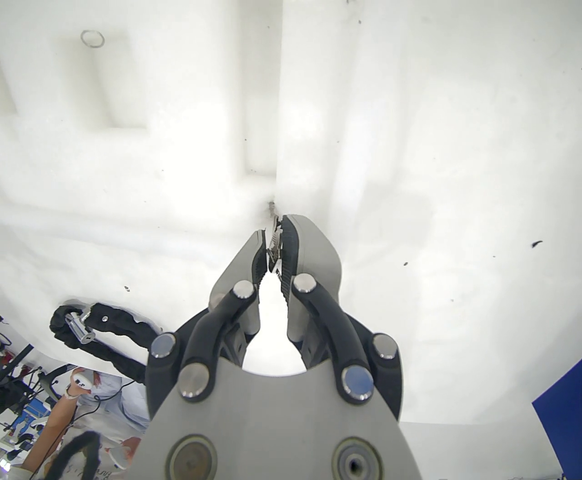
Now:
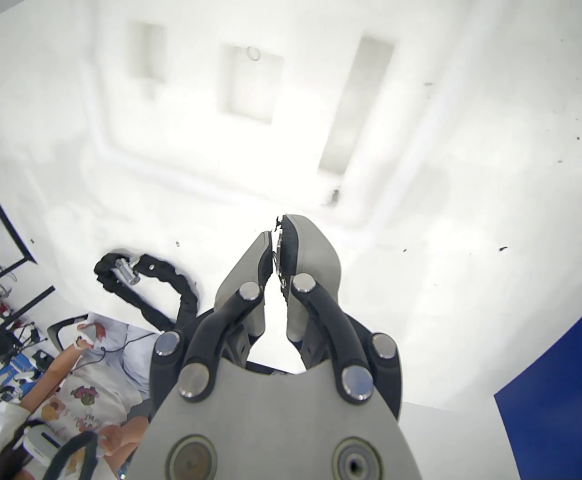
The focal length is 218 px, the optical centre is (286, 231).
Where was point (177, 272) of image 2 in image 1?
[136, 319]
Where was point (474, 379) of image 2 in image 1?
[508, 391]
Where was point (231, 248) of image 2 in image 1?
[188, 287]
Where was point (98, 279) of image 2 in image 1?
[56, 336]
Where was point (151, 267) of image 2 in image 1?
[104, 319]
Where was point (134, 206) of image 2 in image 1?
[67, 252]
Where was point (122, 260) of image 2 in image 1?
[73, 314]
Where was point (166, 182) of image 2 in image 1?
[90, 219]
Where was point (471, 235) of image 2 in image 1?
[493, 232]
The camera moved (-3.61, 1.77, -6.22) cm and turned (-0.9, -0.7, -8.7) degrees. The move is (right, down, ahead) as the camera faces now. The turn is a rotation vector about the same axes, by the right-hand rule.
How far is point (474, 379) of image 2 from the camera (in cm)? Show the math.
Same point in image 1: (508, 391)
Lens distortion: too large to triangulate
Depth by eye ~ 31.8 cm
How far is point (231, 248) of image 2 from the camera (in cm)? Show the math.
Same point in image 1: (188, 287)
Lens distortion: small
Corrected for the turn = (188, 287) rotated by (0.9, 0.7, 8.7) degrees = (184, 268)
Parallax in x = 184 - 231 = -47 px
Pixels from centre = 184 - 286 = -102 px
Depth = (focal length * move right - pixels from centre * move ahead) / parallax = (218 * (-3.61) - (-102) * (-6.22)) / (-47) = (-786.98 - 634.44) / (-47) = -1421.42 / (-47) = 30.2 cm
